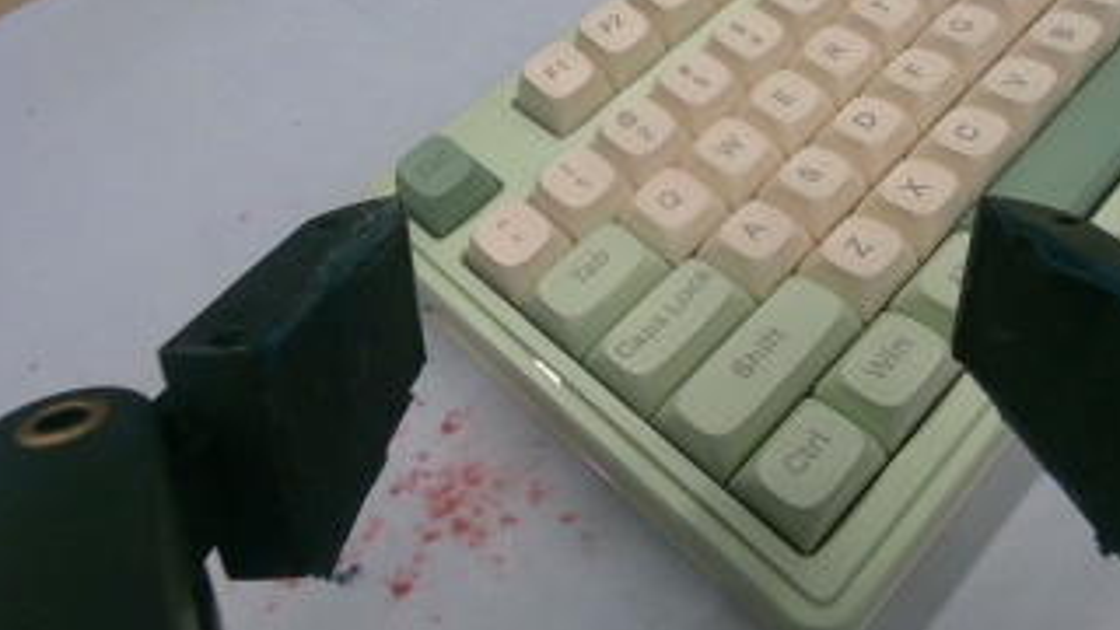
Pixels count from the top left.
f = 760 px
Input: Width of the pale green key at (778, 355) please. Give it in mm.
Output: 16 millimetres
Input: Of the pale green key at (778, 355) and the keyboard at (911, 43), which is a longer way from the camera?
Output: the keyboard
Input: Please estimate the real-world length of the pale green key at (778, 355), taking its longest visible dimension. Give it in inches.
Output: 1.6 inches
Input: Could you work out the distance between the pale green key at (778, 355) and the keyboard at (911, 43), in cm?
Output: 9.3 centimetres
